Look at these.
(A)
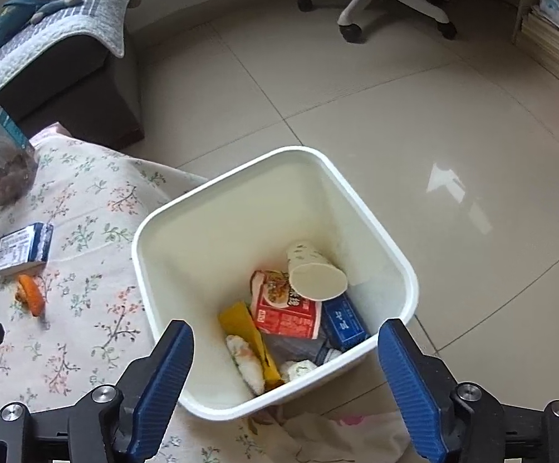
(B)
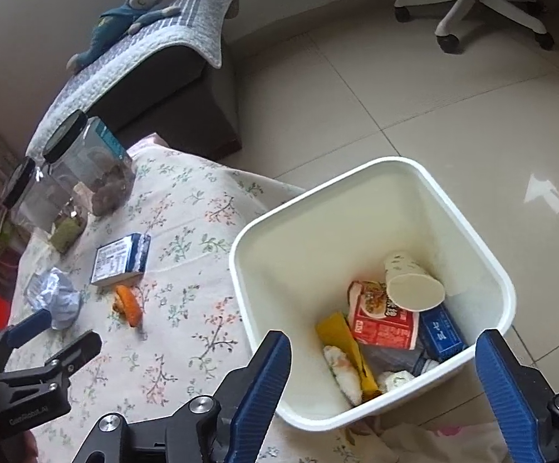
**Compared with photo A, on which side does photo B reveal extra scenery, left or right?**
left

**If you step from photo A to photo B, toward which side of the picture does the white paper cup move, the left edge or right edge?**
right edge

